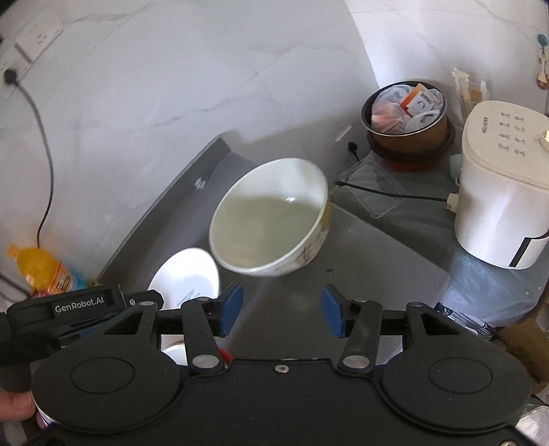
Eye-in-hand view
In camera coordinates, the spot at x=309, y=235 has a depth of 23.0 cm.
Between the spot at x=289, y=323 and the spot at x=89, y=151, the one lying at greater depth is the spot at x=89, y=151.
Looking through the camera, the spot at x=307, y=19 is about 49.5 cm away.
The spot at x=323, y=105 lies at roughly 66.0 cm from the camera.
